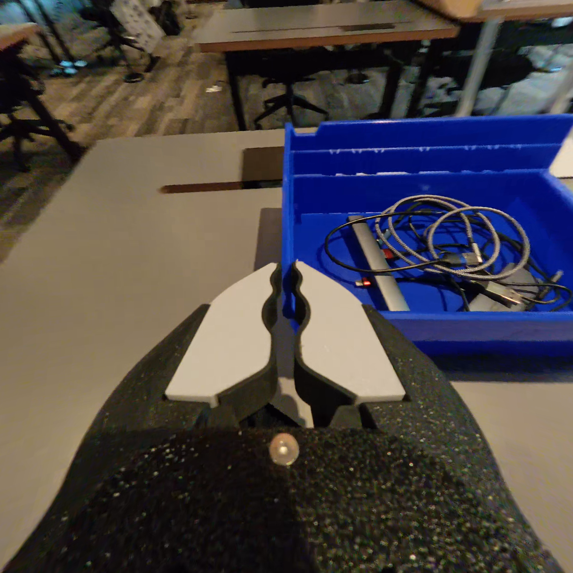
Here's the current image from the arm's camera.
distance from camera to the blue bin at (465,328): 144 millimetres
the red-tipped plug at (363,282) depth from viewpoint: 240 millimetres
the long grey hub at (376,263) range from camera: 236 millimetres
the spot at pixel (255,383) distance from viewpoint: 68 millimetres
